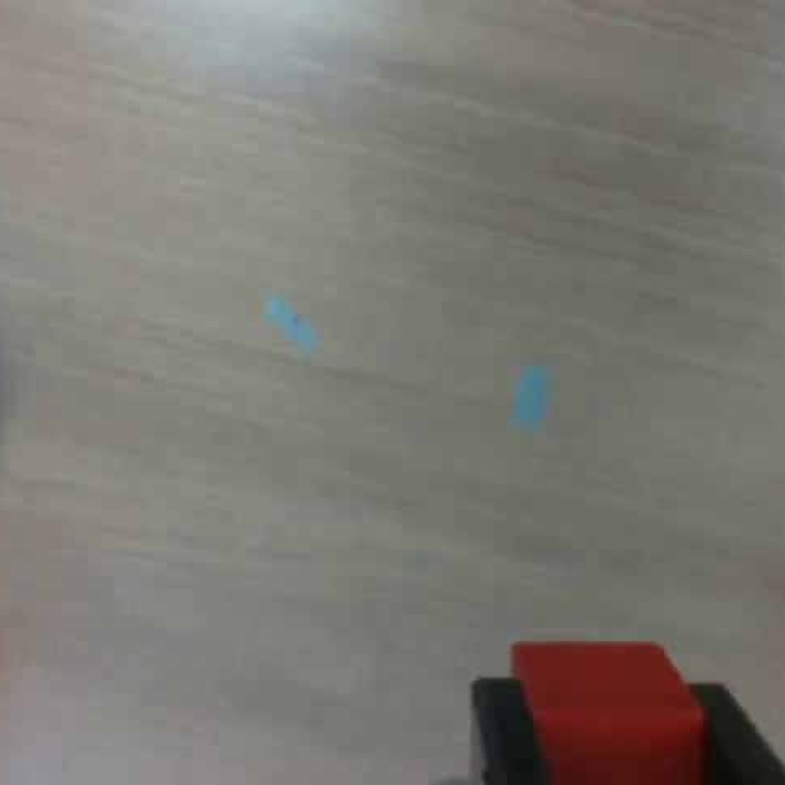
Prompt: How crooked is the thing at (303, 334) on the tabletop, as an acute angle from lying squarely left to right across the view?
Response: roughly 41 deg

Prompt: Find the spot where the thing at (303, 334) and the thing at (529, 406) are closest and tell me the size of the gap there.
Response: roughly 7.5 centimeters

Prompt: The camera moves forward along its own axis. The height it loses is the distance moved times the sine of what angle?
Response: roughly 73 deg

